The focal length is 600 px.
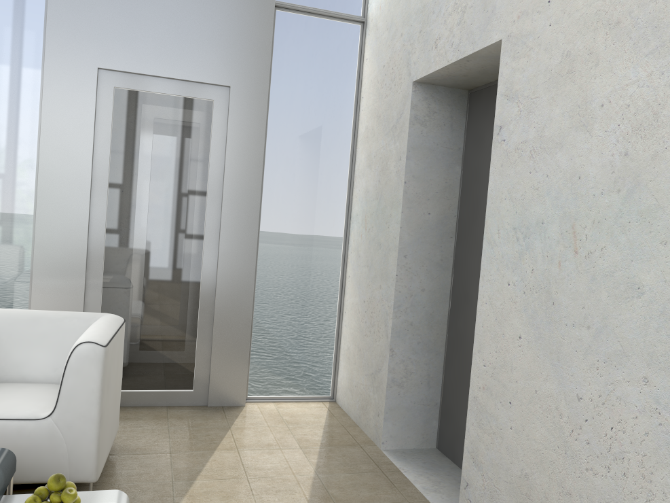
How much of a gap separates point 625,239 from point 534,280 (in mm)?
451

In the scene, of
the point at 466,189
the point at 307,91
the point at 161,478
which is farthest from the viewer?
the point at 307,91

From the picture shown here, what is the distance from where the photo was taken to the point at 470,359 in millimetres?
3267

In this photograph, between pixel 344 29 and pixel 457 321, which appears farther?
pixel 344 29

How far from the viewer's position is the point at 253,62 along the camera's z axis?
3910mm

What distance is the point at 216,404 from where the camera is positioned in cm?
400

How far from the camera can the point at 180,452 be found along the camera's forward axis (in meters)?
3.20

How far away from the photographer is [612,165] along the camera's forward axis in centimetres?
186

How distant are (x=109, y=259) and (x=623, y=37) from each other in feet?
10.1

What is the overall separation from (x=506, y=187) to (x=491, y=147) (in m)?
0.85

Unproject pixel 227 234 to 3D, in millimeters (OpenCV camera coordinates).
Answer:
(-707, -113, 3939)

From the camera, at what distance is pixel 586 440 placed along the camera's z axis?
1.90m

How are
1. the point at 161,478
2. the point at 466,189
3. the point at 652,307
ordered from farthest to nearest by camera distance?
the point at 466,189 → the point at 161,478 → the point at 652,307

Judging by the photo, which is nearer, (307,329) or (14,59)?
(14,59)

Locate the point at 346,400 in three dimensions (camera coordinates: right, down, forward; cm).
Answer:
(8, 101, 410)

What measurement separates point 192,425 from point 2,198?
1798 mm

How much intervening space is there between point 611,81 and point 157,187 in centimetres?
278

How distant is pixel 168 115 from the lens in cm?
381

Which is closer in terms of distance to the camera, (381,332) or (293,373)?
(381,332)

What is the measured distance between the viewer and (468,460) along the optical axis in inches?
101

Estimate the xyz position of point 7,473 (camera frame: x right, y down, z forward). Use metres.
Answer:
(-1.11, 0.75, 2.03)

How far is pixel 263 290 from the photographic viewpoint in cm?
415

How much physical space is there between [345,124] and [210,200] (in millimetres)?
1096
